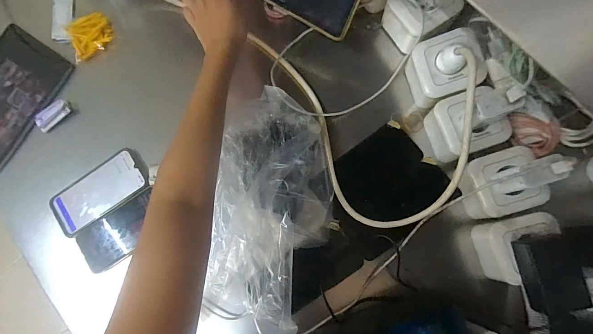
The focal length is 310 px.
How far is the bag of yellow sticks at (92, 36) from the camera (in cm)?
56.3
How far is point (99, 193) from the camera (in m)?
0.513
